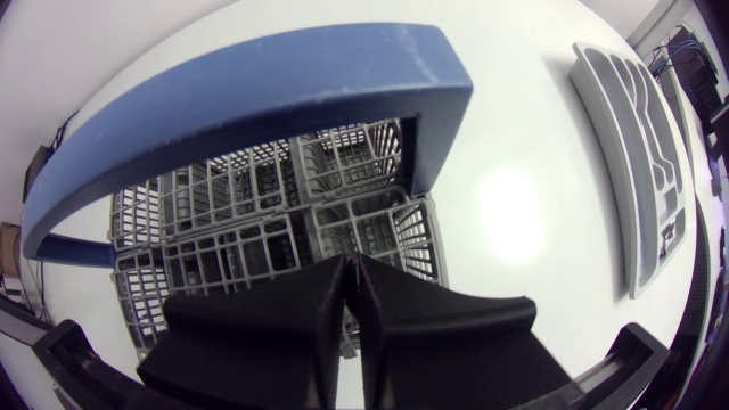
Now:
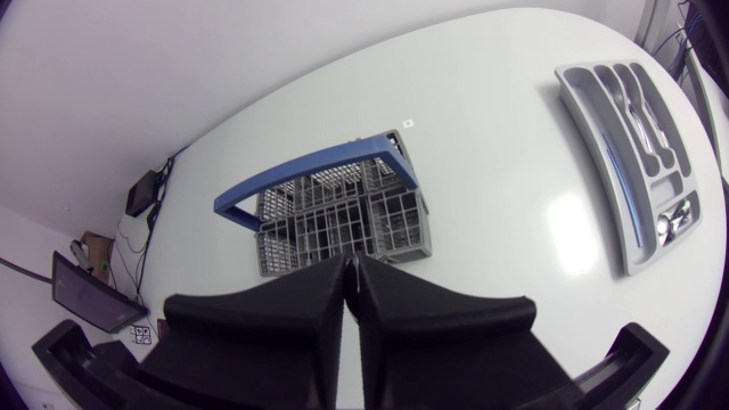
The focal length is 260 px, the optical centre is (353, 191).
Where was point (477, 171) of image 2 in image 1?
[476, 157]
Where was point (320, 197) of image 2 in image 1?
[207, 208]
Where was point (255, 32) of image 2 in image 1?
out of view
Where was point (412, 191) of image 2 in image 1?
[425, 210]
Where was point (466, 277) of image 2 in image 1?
hidden
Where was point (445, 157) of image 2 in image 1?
hidden
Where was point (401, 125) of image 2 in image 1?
hidden
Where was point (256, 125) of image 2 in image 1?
[148, 77]
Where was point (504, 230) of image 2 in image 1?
[512, 248]
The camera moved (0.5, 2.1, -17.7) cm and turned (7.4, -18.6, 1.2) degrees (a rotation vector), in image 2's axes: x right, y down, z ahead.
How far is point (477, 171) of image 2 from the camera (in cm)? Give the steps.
Same point in image 1: (476, 157)
Lens distortion: too large to triangulate
Depth ≈ 37.1 cm
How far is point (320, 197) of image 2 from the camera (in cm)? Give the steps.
Same point in image 1: (207, 208)
Lens distortion: too large to triangulate
Depth ≈ 32.5 cm
